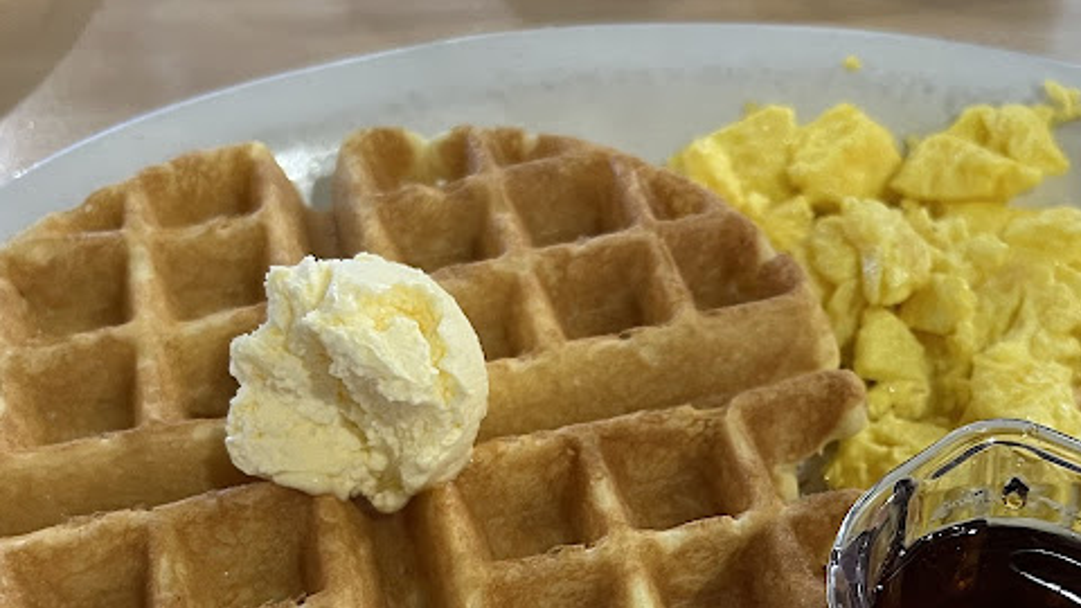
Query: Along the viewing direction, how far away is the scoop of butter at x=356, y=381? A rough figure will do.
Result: The scoop of butter at x=356, y=381 sits about 32 centimetres away.
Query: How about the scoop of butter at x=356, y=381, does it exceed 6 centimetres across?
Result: No
